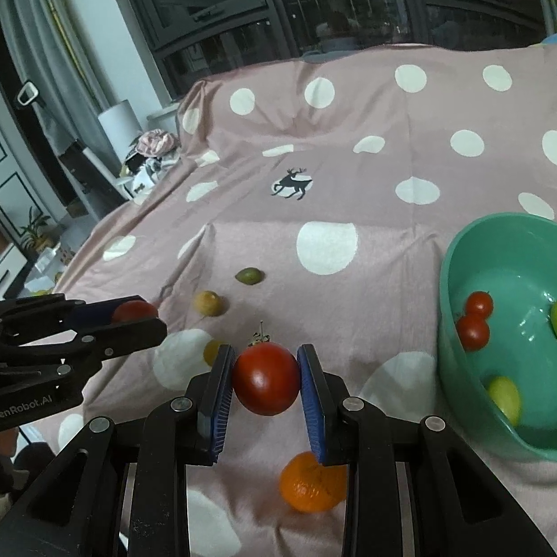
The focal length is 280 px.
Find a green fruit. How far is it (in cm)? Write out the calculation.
Position in the image: (249, 275)
Endpoints: (235, 276), (265, 276)
Size in pixels = 265 - 235 = 30 px
Actual size: about 3.4 cm
Distance from the camera = focal length * actual size / size in pixels = 280 * 3.4 / 30 = 31.7 cm
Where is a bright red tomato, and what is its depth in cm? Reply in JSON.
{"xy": [265, 377], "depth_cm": 10.1}
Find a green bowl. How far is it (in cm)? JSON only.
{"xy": [452, 265], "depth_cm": 16.3}
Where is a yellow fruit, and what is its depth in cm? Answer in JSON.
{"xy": [208, 302], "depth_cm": 28.0}
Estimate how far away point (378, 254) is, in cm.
26.5
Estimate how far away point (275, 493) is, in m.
0.143
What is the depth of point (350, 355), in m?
0.212
